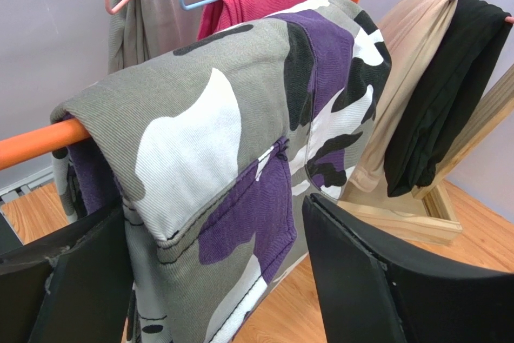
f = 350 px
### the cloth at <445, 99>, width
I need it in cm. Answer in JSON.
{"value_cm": 6.7}

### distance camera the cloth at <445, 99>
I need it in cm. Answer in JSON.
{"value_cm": 41.3}

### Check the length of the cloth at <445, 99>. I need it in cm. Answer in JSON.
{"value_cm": 26.0}

